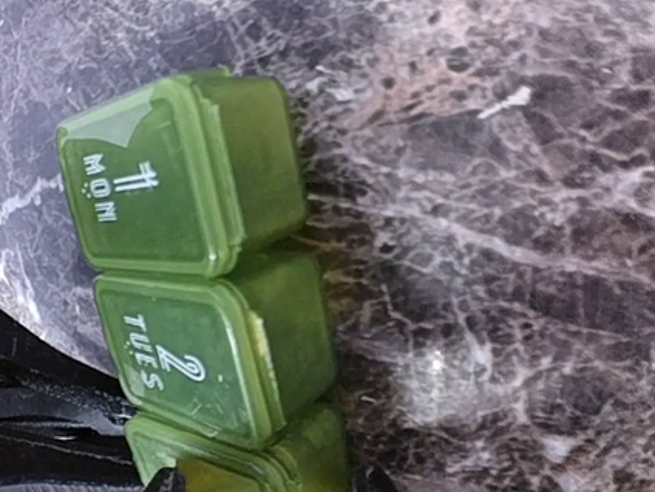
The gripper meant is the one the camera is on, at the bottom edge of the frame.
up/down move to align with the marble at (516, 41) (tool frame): up: 3.2 in
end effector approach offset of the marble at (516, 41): 0.3 in
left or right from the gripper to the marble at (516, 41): right
